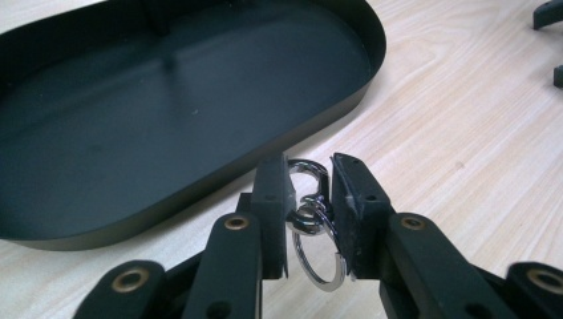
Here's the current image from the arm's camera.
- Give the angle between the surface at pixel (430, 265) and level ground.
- 45°
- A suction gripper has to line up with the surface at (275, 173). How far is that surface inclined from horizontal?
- 40°
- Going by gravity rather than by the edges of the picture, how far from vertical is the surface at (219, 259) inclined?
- 48°
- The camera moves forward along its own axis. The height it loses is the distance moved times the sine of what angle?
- 63°
